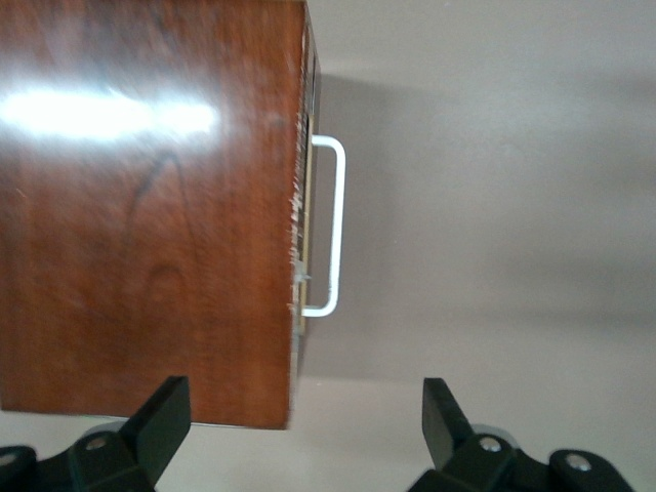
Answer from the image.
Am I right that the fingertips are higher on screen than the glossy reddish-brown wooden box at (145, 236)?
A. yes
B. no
B
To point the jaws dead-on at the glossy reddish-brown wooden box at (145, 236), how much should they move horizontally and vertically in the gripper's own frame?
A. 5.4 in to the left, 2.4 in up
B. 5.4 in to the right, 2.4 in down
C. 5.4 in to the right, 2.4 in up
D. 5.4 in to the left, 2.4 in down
A
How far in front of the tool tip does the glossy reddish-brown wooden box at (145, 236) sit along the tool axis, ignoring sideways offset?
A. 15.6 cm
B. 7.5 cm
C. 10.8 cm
A
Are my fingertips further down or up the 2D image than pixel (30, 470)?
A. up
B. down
A
